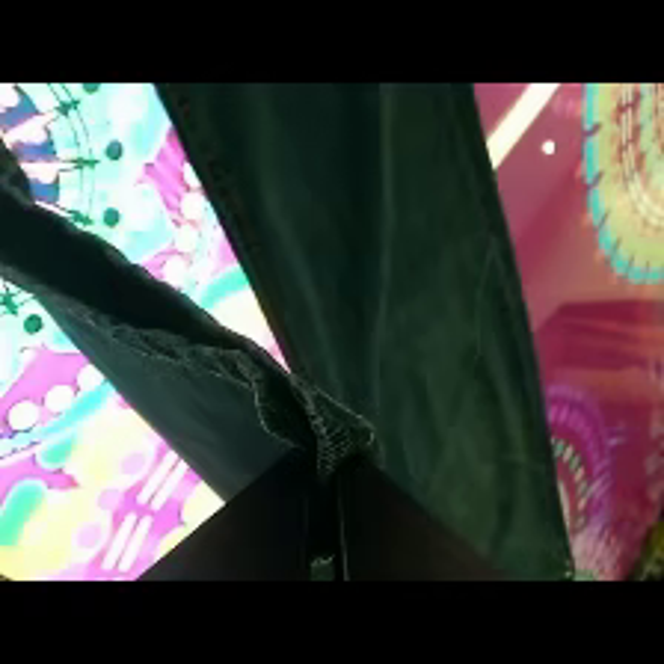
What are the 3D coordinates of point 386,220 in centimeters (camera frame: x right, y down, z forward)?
(5.9, -9.4, 54.7)

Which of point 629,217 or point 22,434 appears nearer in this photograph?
point 22,434

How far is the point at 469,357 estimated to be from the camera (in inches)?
26.95

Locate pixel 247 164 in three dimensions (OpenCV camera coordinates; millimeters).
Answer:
(-39, -113, 448)

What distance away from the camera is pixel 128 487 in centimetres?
46.5

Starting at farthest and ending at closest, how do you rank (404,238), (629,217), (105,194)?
(629,217) → (404,238) → (105,194)

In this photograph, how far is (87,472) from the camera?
0.441 m

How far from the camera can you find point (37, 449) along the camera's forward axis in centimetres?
41.5

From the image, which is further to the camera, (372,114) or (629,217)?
(629,217)

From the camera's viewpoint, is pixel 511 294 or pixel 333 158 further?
pixel 511 294

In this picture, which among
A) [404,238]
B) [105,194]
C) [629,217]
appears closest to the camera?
[105,194]

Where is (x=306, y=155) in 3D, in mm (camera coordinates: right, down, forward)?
(-2, -126, 476)

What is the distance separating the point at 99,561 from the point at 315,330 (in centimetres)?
21.9

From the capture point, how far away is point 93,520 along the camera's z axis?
45.4 cm

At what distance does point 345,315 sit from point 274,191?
0.405 ft

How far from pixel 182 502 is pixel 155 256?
0.584 feet

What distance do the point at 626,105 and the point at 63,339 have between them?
2.115 ft

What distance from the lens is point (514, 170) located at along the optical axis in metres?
0.653

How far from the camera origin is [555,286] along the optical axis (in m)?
0.765

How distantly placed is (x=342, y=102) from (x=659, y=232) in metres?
0.592

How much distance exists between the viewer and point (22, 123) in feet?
1.172

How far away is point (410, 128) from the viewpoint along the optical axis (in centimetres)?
54.1

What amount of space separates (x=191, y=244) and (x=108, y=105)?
3.81 inches
